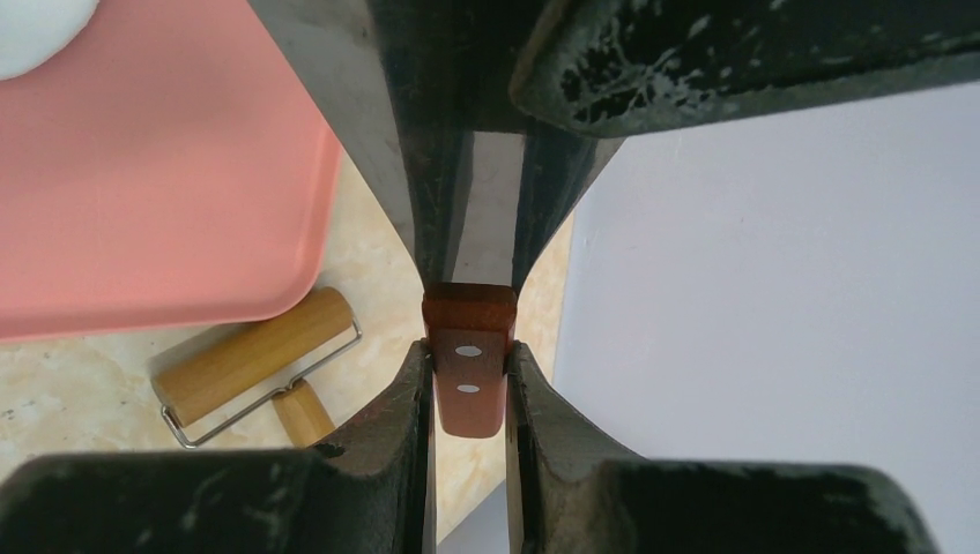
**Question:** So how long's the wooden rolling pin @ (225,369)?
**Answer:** ~106 millimetres

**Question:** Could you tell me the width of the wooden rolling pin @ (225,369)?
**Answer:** ~28 millimetres

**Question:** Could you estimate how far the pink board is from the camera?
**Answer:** ~224 millimetres

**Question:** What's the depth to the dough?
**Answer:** ~172 millimetres

